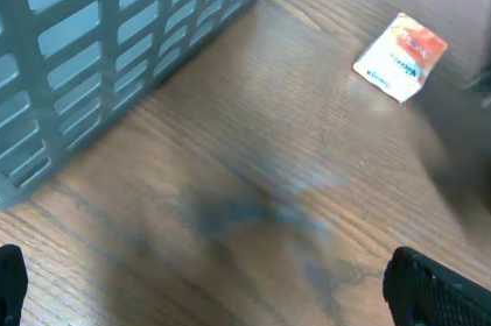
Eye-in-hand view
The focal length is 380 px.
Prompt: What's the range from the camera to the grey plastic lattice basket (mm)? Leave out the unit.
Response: 145

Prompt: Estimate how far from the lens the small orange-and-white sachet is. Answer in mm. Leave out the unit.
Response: 324

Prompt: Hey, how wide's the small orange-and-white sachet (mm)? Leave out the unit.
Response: 53

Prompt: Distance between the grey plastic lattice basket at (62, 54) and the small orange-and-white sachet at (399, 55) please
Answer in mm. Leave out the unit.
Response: 288

